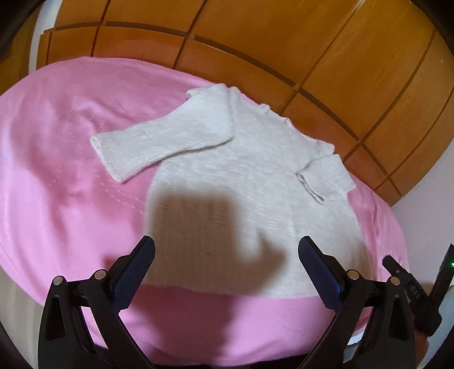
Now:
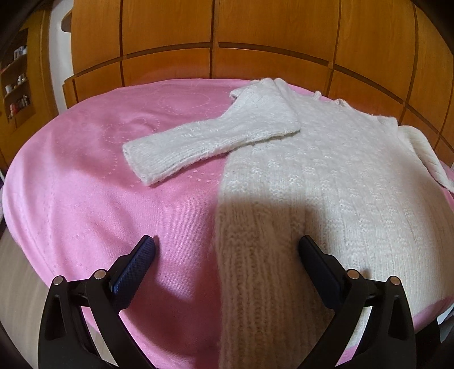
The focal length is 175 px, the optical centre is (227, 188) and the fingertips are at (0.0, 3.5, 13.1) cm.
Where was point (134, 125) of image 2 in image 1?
[82, 119]
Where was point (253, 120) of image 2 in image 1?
[194, 128]
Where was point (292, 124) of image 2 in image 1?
[225, 135]
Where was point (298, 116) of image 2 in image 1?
[234, 125]
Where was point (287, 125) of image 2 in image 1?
[221, 136]
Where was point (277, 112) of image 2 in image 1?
[216, 121]
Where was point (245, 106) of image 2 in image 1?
[191, 109]
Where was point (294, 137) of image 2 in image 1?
[223, 147]
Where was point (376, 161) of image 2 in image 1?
[288, 177]
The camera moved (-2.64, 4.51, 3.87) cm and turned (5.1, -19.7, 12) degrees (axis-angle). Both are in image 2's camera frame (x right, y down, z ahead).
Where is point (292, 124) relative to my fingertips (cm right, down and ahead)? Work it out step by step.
Same point in image 1: (225, 135)
Lens distortion: too large to triangulate
Depth by eye ≈ 23.8 cm
Right of the camera ≈ 9.8 cm
Down from the camera ≈ -9.6 cm
From the fingertips = (right, down, depth) − fingertips = (9.8, -9.6, 23.8) − (0.0, 3.5, 13.1) = (9.8, -13.1, 10.7) cm
Between the fingers? no
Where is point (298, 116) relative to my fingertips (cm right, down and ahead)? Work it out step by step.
Same point in image 1: (234, 125)
Lens distortion: too large to triangulate
Depth by eye ≈ 26.9 cm
Right of the camera ≈ 12.3 cm
Down from the camera ≈ -12.7 cm
From the fingertips = (right, down, depth) − fingertips = (12.3, -12.7, 26.9) − (0.0, 3.5, 13.1) = (12.3, -16.2, 13.8) cm
Between the fingers? no
